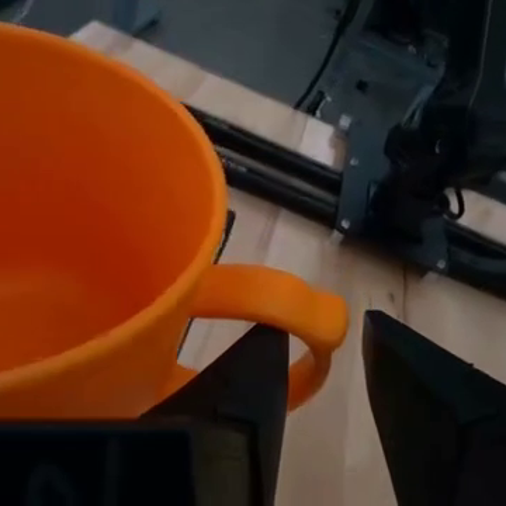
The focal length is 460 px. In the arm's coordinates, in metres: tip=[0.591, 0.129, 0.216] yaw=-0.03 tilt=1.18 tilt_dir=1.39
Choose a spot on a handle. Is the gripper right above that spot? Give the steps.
Handle: at (256, 294)
Where the gripper would land: (334, 337)
Error right in the image ≈ -0.022 m
Error up in the image ≈ -0.001 m
Image right, in the arm's axes = (cos(yaw), sin(yaw)) = (cos(-0.03), sin(-0.03)) = (1.000, -0.030)
Image up, in the arm's axes = (-sin(yaw), cos(yaw)) = (0.030, 1.000)
Move = error right × image right + error up × image up = -0.022 × (1.000, -0.030) + (-0.001) × (0.030, 1.000) = (-0.022, 0.000) m
Goal = tip + move = (0.591, 0.129) + (-0.022, 0.000) = (0.569, 0.129) m
Length of the move = √((-0.022)² + 0.000²) = 0.022 m
Lined up (within 0.02 m)? 0.022 ≥ 0.02, so no
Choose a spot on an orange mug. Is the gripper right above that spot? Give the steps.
Orange mug: at (34, 190)
Where the gripper would land: (334, 337)
Error right in the image ≈ -0.083 m
Error up in the image ≈ 0.040 m
Image right, in the arm's axes = (cos(yaw), sin(yaw)) = (cos(-0.03), sin(-0.03)) = (1.000, -0.030)
Image up, in the arm's axes = (-sin(yaw), cos(yaw)) = (0.030, 1.000)
Move = error right × image right + error up × image up = -0.083 × (1.000, -0.030) + 0.040 × (0.030, 1.000) = (-0.082, 0.042) m
Goal = tip + move = (0.591, 0.129) + (-0.082, 0.042) = (0.509, 0.171) m
Length of the move = √((-0.082)² + 0.042²) = 0.092 m
Lined up (within 0.02 m)? 0.092 ≥ 0.02, so no
